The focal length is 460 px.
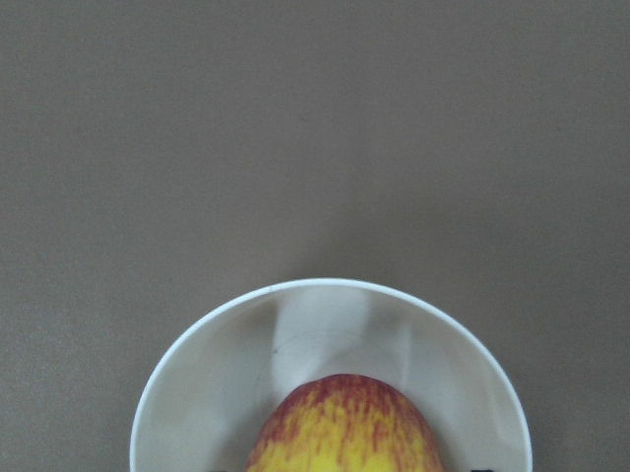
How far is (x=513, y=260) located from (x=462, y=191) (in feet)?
0.108

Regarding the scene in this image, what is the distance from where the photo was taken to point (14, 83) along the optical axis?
17.5cm

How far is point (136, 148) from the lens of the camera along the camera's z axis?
0.176 m

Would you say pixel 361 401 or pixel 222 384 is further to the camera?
pixel 222 384

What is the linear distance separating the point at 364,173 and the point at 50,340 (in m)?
0.144

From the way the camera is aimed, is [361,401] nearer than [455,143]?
Yes

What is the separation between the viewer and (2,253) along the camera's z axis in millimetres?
184

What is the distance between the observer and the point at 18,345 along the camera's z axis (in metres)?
0.188

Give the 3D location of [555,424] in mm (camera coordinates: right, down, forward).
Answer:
(95, 74, 181)

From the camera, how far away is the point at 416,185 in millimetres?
173

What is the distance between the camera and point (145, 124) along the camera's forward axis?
0.574 feet

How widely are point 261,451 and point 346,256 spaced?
0.247ft

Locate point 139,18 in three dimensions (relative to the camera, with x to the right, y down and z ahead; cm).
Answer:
(-6.6, -8.2, 17.0)

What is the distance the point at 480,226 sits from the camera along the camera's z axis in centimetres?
17.4

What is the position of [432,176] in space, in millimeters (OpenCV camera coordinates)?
(44, -23, 172)

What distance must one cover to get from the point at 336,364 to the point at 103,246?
0.103m

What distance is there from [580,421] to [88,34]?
0.242 m

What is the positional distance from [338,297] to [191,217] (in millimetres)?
65

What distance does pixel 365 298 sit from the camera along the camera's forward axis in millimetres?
169

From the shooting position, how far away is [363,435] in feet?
0.431

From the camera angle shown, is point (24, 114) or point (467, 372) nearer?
point (467, 372)
